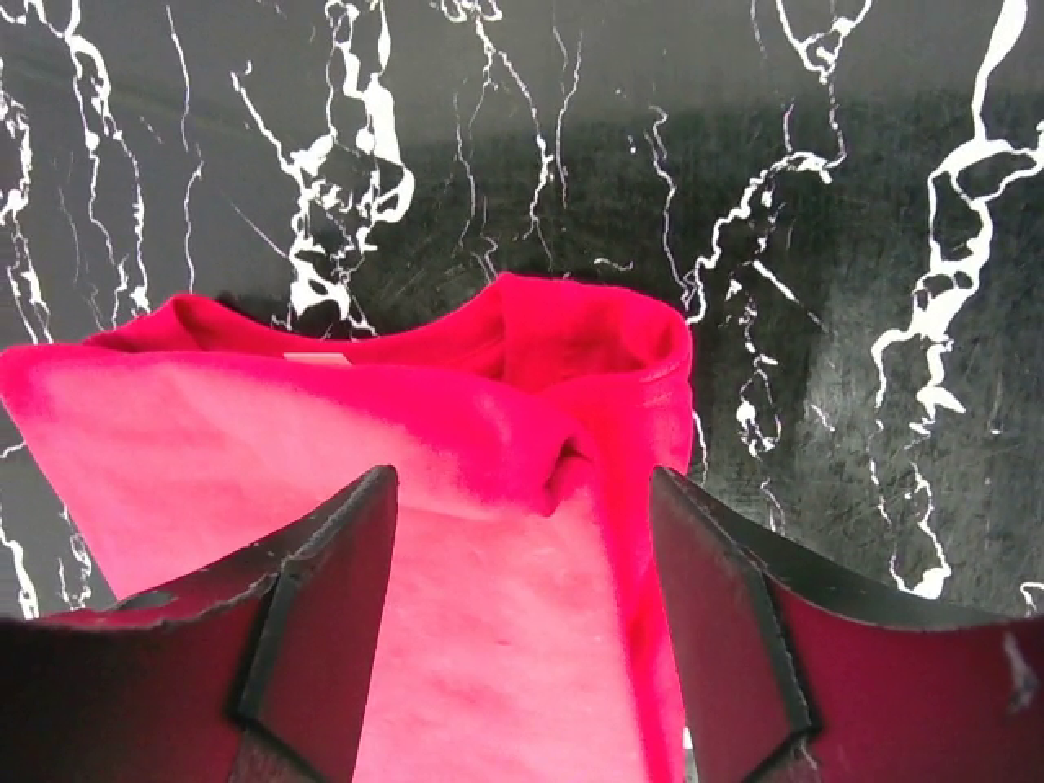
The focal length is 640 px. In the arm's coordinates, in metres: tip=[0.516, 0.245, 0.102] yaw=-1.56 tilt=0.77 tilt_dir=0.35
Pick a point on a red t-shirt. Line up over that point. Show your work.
Red t-shirt: pixel (524, 415)
Going straight down, the gripper lands at: (560, 448)
Gap right in the picture ≈ -0.011 m
Gap up in the picture ≈ 0.010 m
Picture right, in the arm's axes = (cos(yaw), sin(yaw)) = (cos(-1.56), sin(-1.56)) = (0.011, -1.000)
Picture up, in the arm's axes = (-sin(yaw), cos(yaw)) = (1.000, 0.011)
Move = gap right × picture right + gap up × picture up = -0.011 × (0.011, -1.000) + 0.010 × (1.000, 0.011) = (0.010, 0.011) m
Target = tip + move = (0.516, 0.245) + (0.010, 0.011) = (0.526, 0.256) m
Distance to move = √(0.010² + 0.011²) = 0.015 m
Lined up already (within 0.02 m)? 0.015 < 0.02, so yes
